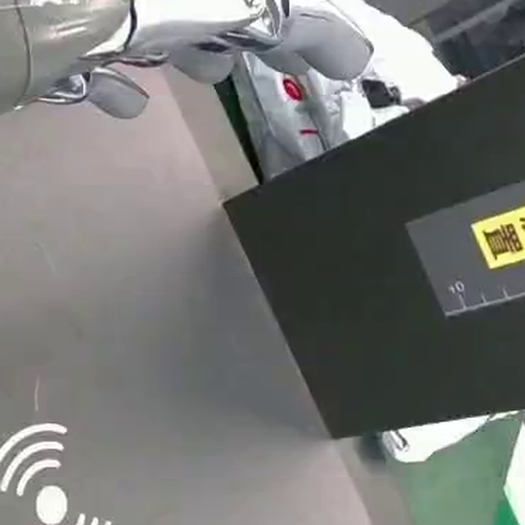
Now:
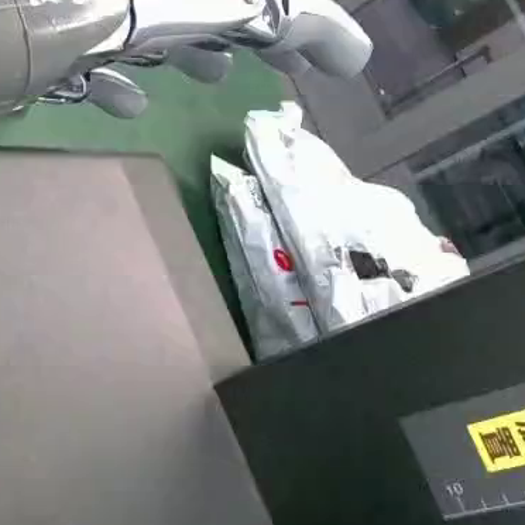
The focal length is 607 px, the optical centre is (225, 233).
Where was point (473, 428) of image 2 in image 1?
[477, 227]
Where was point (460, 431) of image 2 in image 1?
[465, 231]
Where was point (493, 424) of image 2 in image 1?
[497, 221]
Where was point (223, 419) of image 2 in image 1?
[232, 233]
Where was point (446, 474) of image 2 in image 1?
[448, 274]
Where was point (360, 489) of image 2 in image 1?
[365, 293]
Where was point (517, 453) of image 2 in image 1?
[519, 248]
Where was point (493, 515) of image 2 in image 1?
[494, 309]
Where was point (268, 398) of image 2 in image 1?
[276, 213]
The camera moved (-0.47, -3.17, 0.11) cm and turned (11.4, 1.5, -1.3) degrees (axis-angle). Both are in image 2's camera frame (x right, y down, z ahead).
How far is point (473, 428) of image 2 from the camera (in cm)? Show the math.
Same point in image 1: (477, 227)
Lens distortion: small
Corrected for the turn = (477, 227) rotated by (-11.4, -1.5, 1.3) degrees = (462, 354)
Disparity in y = 354 - 428 = -74 px
Pixels from centre = 354 - 233 = 121 px
Depth = (focal length × move down - pixels from centre × move ahead) / disparity = (607 × (-3.17) - 121 × 0.11) / (-74) = (-1924.19 - 13.31) / (-74) = -1937.5 / (-74) = 26.2 cm
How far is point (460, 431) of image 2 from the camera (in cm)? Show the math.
Same point in image 1: (465, 231)
Lens distortion: small
Corrected for the turn = (465, 231) rotated by (-11.4, -1.5, 1.3) degrees = (450, 358)
Disparity in y = 358 - 431 = -73 px
Pixels from centre = 358 - 233 = 125 px
Depth = (focal length × move down - pixels from centre × move ahead) / disparity = (607 × (-3.17) - 125 × 0.11) / (-73) = (-1924.19 - 13.75) / (-73) = -1937.94 / (-73) = 26.5 cm
